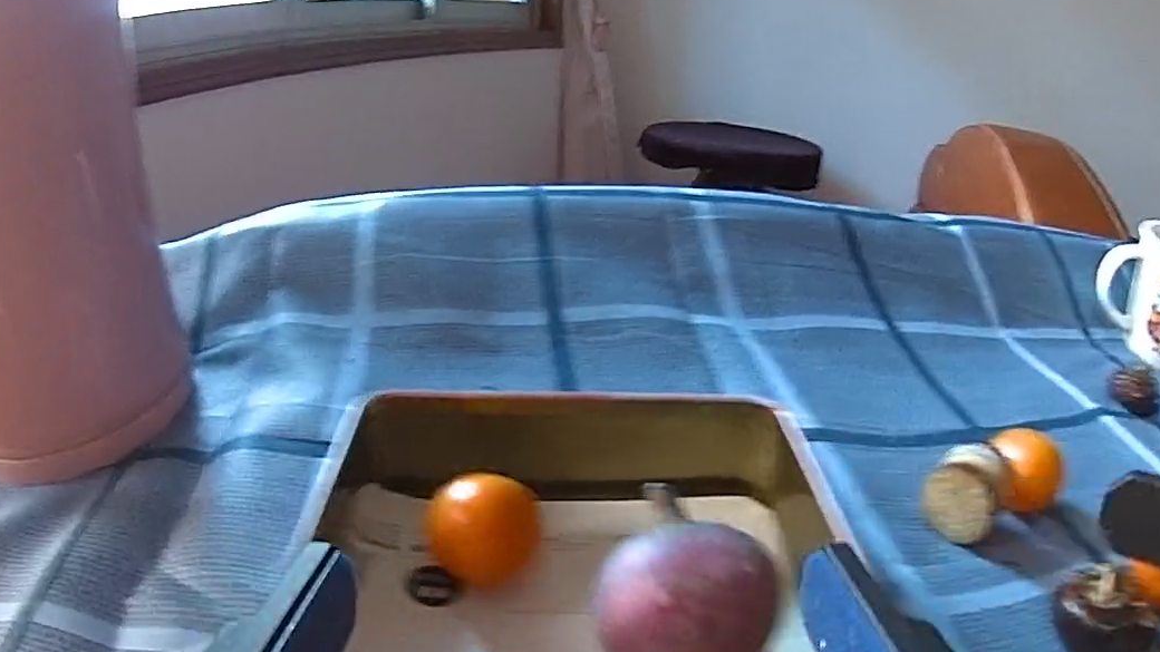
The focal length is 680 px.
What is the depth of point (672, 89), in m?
2.432
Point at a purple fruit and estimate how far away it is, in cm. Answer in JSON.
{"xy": [685, 624], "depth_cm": 15.8}
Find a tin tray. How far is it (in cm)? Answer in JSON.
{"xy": [568, 415], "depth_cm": 23.7}
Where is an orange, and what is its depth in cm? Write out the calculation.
Location: (481, 529)
Endpoints: (423, 532), (541, 532)
Apparent size = 541 - 423 = 118 px
Physical size: about 3.6 cm
Depth = focal length * physical size / apparent size = 680 * 3.6 / 118 = 20.7 cm
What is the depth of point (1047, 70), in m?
1.830
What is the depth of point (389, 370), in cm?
32.6
